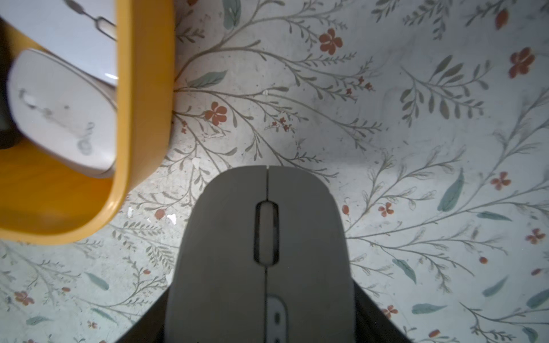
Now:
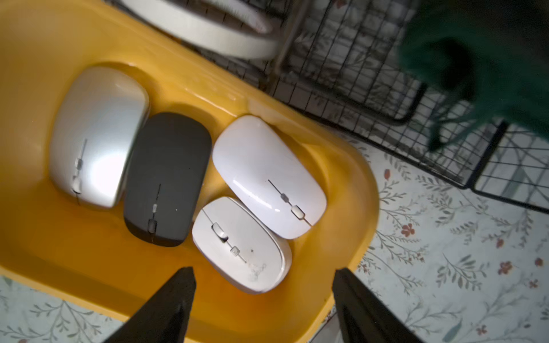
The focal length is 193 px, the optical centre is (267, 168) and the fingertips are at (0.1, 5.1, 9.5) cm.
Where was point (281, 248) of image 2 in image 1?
[111, 97]
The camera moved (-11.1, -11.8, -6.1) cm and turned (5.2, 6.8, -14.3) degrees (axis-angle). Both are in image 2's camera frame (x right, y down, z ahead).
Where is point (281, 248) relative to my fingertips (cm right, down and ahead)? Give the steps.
Same point in image 1: (111, 97)
Lens distortion: small
With the camera's turn undone = (111, 97) rotated by (-5.2, -6.8, 14.3) degrees = (99, 69)
Shift in x = 99 - 281 = -182 px
Pixels from centre = 99 - 267 = -168 px
Depth = (focal length × move right - pixels from centre × move ahead) / shift = (193 × (-11.1) - (-168) × (-6.1)) / (-182) = (-2142.3 - 1024.8) / (-182) = -3167.1 / (-182) = 17.4 cm
Right of the camera ≈ 1.2 cm
Down from the camera ≈ 6.8 cm
Offset = (right, down, depth) - fingertips = (1.2, 6.8, 17.4) - (0.1, 5.1, 9.5) = (1.1, 1.7, 7.9) cm
Between the fingers? no
